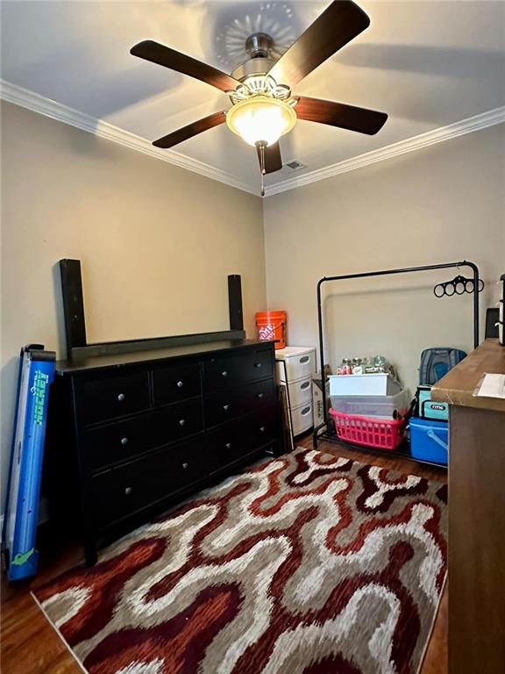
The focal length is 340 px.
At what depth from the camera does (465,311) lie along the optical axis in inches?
100

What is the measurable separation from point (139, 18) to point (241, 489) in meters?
2.49

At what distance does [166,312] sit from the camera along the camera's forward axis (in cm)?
266

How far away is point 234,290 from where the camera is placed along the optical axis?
3.17 m

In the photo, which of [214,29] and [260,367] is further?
[260,367]

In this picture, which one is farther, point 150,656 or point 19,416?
point 19,416

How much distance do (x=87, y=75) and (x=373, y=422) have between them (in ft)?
9.25

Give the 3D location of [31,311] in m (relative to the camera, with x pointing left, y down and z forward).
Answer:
(1.27, -0.14, 1.94)

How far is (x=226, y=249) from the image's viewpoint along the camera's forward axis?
317cm

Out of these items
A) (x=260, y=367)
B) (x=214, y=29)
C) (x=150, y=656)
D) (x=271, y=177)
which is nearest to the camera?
(x=150, y=656)

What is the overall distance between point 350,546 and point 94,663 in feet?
3.69

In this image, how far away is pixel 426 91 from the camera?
6.66 ft

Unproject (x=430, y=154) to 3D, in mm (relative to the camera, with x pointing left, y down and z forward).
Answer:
(-1377, -1411, 2617)

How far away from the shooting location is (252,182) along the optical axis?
329cm

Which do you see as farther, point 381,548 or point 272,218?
point 272,218

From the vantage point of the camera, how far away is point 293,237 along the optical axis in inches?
134

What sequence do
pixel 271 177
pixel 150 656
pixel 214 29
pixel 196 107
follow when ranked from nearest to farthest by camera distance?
pixel 150 656, pixel 214 29, pixel 196 107, pixel 271 177

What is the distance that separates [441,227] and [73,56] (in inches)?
102

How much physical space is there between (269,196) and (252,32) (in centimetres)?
203

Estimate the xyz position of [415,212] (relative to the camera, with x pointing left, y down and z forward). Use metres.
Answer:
(-1.31, -1.00, 2.72)

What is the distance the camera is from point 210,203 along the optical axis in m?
3.02

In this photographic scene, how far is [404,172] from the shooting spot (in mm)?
2740

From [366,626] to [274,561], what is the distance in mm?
466
